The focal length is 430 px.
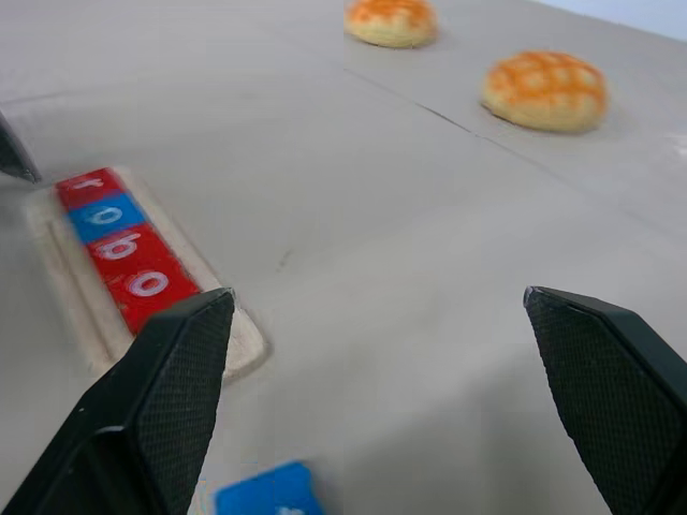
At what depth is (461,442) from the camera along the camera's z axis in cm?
13.9

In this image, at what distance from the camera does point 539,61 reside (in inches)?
12.54

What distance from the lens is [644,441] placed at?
6.3cm

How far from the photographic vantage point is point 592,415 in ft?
0.248

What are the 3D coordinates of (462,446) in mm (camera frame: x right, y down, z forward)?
(40, 62, 137)

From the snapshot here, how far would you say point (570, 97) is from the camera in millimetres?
299

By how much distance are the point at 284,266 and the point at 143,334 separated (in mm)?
133

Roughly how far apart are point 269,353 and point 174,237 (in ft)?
0.273

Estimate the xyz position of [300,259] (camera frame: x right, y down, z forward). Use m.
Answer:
(-0.019, 0.002, 0.207)

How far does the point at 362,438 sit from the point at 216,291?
0.255ft

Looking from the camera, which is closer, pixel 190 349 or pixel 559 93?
pixel 190 349

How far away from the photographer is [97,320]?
0.539ft

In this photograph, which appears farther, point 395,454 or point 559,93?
point 559,93

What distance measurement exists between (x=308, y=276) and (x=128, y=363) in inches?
5.33

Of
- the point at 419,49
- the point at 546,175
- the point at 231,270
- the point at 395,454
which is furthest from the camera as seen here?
the point at 419,49

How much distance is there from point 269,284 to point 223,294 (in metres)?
0.098

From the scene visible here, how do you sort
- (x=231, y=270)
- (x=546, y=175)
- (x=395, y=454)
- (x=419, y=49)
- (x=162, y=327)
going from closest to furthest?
(x=162, y=327), (x=395, y=454), (x=231, y=270), (x=546, y=175), (x=419, y=49)

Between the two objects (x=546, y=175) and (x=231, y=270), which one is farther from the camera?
(x=546, y=175)

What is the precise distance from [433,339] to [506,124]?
0.704 ft

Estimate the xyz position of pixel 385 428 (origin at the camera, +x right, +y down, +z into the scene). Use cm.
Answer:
(1.6, 5.9, 14.5)

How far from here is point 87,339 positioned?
0.159 m

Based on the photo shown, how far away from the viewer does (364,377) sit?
0.160 metres

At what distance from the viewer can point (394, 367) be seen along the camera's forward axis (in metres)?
0.163
